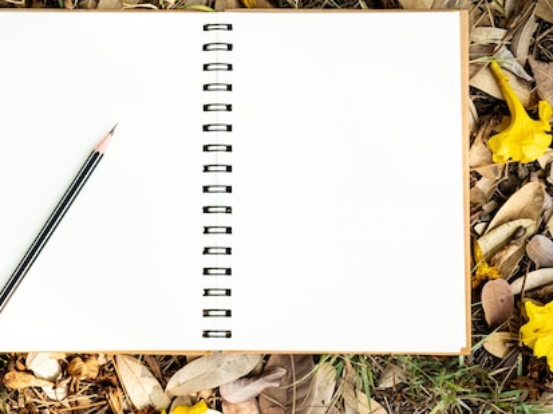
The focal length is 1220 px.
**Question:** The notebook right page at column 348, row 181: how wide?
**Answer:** About 0.14 m.

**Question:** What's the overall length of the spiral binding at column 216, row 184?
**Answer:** About 0.19 m.

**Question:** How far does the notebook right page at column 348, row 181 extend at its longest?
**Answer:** About 0.21 m.

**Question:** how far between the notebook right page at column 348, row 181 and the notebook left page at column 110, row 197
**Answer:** About 0.15 m.

